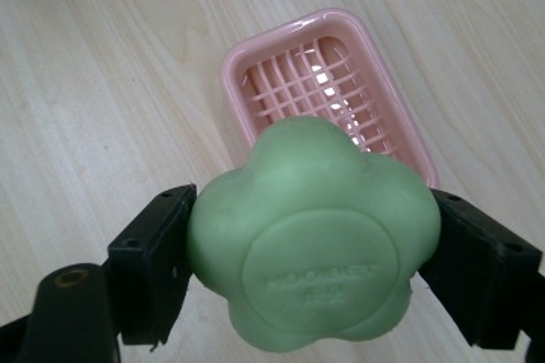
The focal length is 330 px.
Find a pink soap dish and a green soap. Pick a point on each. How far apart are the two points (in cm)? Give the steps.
Pink soap dish: pixel (306, 70), depth: about 19.1 cm
Green soap: pixel (314, 232), depth: about 6.7 cm
Gap in the image plane: about 7.6 cm
Depth gap = 19.1 - 6.7 = 12.4 cm
Straight-line distance = sqrt(gap in the image plane^2 + depth gap^2) = sqrt(7.6^2 + 12.4^2) = 14.5 cm
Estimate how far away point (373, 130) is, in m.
0.19
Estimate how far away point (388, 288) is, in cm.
7.5
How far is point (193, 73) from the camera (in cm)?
20.8
